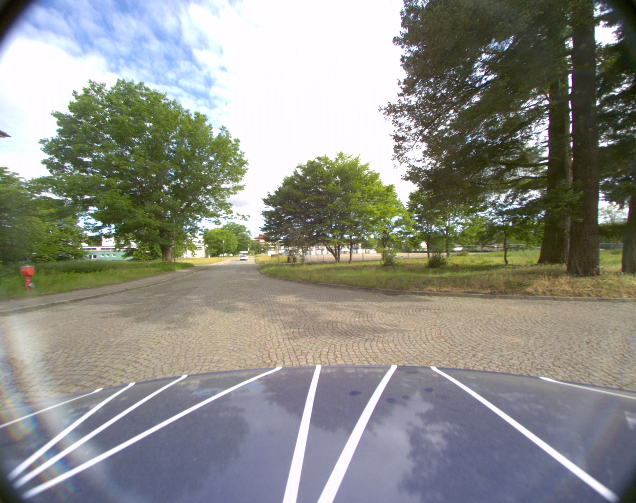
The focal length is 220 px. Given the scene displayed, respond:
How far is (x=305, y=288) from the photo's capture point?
11.0m

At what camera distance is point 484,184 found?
454 inches

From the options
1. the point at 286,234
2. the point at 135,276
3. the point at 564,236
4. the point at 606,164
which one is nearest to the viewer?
the point at 606,164

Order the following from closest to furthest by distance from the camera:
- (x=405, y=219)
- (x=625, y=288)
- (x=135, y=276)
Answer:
1. (x=625, y=288)
2. (x=135, y=276)
3. (x=405, y=219)

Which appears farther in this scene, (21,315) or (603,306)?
(21,315)

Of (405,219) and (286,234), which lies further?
(405,219)

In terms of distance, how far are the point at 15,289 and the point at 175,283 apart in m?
5.80

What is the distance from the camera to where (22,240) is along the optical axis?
25695 millimetres

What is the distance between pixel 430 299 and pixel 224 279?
12.2 meters

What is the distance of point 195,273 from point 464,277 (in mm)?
21257

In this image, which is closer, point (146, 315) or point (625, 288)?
point (146, 315)

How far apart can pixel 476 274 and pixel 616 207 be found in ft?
17.1

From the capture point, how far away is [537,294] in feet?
24.4

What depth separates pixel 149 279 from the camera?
15739mm

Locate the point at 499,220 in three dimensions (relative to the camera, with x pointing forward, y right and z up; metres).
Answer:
(8.78, 7.09, 1.29)

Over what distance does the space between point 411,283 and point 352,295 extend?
309 centimetres

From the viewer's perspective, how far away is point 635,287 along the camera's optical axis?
7127 mm

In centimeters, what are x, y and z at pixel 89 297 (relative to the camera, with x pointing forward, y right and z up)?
(955, -984, -186)

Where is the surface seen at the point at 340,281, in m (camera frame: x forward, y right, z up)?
(11.61, 1.10, -1.41)

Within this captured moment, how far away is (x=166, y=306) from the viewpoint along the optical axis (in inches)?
288

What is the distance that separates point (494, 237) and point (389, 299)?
38.2ft

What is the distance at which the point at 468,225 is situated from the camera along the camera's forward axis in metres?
27.8

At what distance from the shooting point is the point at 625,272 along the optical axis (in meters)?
8.55
